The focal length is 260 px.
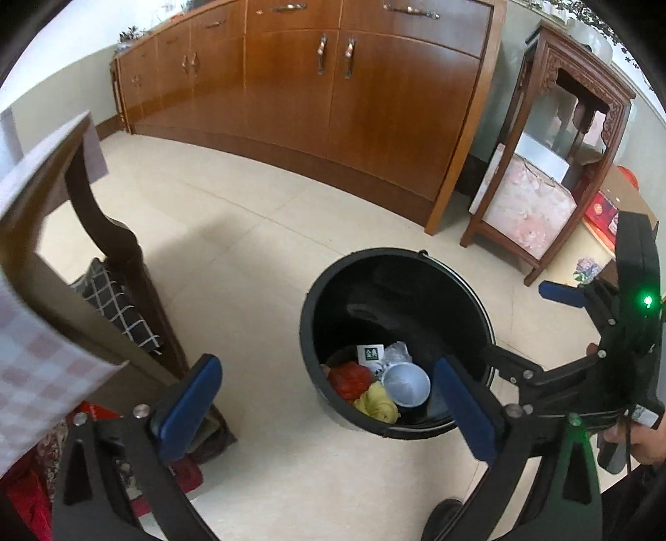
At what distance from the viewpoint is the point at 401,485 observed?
34.3 centimetres

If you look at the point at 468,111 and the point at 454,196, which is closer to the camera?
the point at 468,111

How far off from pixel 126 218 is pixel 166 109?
2.699ft

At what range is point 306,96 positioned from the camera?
2.110ft

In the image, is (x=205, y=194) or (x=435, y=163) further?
(x=205, y=194)

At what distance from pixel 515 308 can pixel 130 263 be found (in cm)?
105.6

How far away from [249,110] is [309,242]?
0.618 m

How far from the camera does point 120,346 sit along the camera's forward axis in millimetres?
162

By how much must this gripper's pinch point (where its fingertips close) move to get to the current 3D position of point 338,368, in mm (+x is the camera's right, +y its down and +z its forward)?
(22, 104, 275)

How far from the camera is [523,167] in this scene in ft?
1.588

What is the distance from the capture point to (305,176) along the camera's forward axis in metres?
0.897

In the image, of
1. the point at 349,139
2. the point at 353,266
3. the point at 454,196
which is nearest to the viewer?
the point at 353,266

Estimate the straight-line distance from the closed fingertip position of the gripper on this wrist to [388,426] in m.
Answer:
0.136

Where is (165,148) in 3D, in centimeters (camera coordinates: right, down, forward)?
(-92.1, -77.8, 110.0)

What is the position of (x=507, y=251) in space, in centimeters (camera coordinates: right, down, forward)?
(67.6, -12.1, 76.6)

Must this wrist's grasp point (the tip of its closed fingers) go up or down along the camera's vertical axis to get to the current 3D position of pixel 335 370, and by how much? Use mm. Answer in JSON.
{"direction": "down", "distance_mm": 107}

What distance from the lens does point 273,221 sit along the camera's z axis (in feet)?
2.400

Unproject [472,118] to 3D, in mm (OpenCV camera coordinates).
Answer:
(359, -405, 449)

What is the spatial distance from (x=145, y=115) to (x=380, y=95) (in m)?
1.634

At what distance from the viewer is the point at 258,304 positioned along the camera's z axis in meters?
0.556

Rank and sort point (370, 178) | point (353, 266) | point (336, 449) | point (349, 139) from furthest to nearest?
1. point (370, 178)
2. point (349, 139)
3. point (336, 449)
4. point (353, 266)

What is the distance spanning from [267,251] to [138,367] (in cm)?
50.7

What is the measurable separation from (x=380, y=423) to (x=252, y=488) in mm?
313

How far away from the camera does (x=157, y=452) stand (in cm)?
4.8

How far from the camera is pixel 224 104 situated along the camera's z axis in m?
0.812

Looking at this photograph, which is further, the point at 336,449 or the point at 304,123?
the point at 304,123

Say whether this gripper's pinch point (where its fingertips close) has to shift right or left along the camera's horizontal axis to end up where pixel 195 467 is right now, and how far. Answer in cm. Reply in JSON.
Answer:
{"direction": "left", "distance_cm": 18.8}
